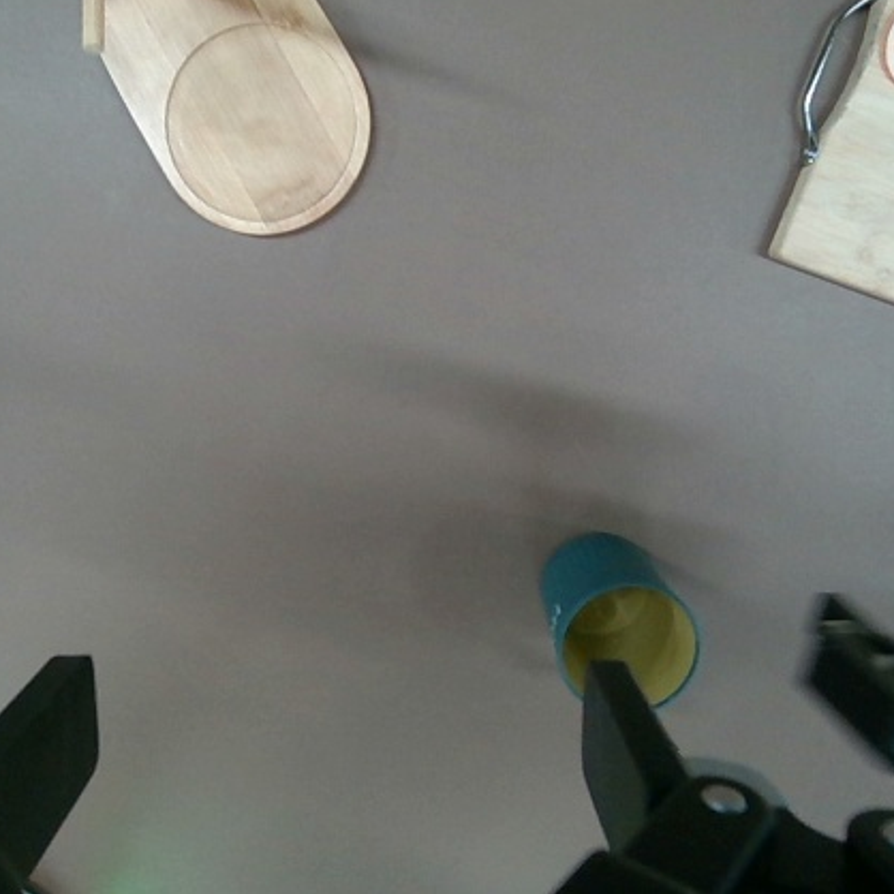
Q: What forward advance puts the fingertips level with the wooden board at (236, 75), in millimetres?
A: Still 372mm.
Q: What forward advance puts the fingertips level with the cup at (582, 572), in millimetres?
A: Still 342mm.
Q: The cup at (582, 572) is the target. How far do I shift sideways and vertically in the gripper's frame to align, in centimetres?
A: Go 12.8cm right and 7.8cm down.
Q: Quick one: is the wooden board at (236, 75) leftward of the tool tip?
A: Yes.
